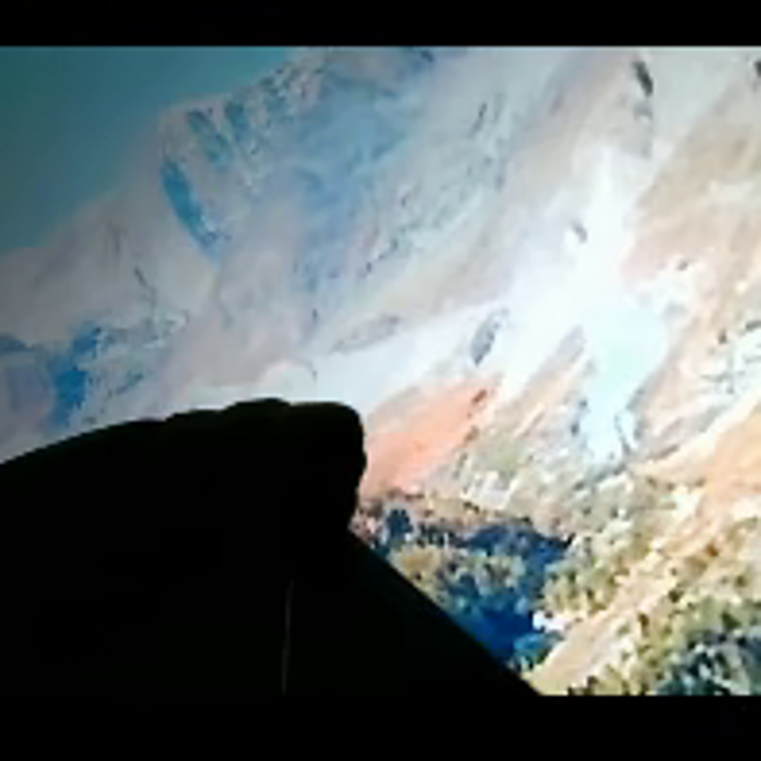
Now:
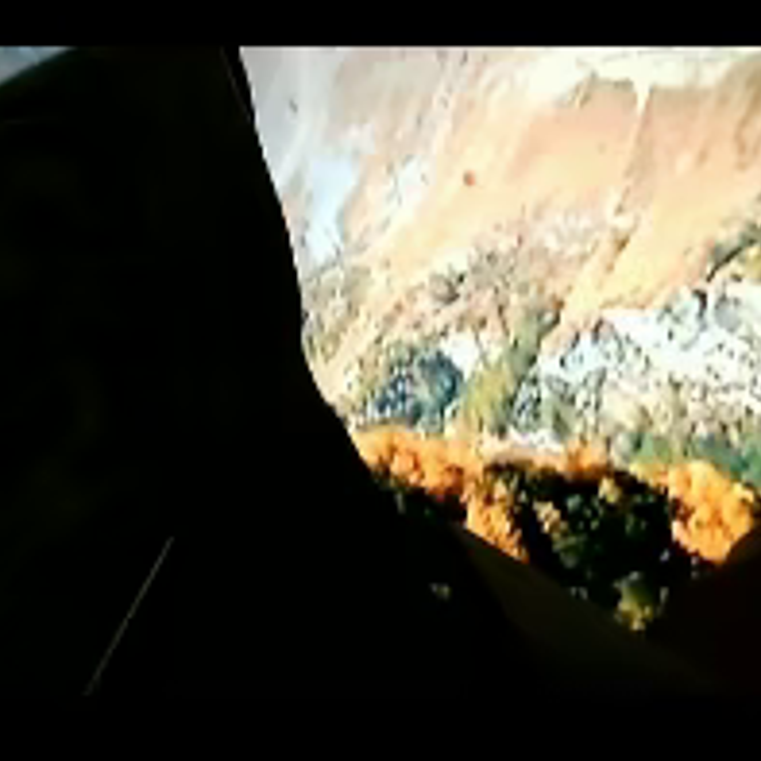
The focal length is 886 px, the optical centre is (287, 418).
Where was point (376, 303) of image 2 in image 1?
[677, 537]
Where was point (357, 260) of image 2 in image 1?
[655, 469]
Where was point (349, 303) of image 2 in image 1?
[637, 530]
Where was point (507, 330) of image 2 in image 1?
out of view
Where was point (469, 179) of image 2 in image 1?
out of view
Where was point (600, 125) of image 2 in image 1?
out of view
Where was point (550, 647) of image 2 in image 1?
on the gripper
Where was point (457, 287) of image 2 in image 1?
out of view
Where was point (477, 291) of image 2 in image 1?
out of view
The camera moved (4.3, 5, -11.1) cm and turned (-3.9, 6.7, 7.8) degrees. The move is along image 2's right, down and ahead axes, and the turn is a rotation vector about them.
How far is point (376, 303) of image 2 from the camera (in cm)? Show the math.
Same point in image 1: (677, 537)
Lens distortion: small
Corrected for the turn = (677, 537) rotated by (3.9, -6.7, -7.8) degrees = (565, 428)
Disparity in x = 565 - 376 = 189 px
Pixels from centre = 565 - 287 = 278 px
Depth = (focal length * move right - pixels from centre * move ahead) / disparity = (886 * 4.3 - 278 * (-11.1)) / 189 = (3809.8 - (-3085.8)) / 189 = 6895.6 / 189 = 36.5 cm
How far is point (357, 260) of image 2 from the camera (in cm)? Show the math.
Same point in image 1: (655, 469)
Lens distortion: small
Corrected for the turn = (655, 469) rotated by (3.9, -6.7, -7.8) degrees = (538, 366)
Disparity in x = 538 - 357 = 181 px
Pixels from centre = 538 - 287 = 251 px
Depth = (focal length * move right - pixels from centre * move ahead) / disparity = (886 * 4.3 - 251 * (-11.1)) / 181 = (3809.8 - (-2786.1)) / 181 = 6595.9 / 181 = 36.4 cm
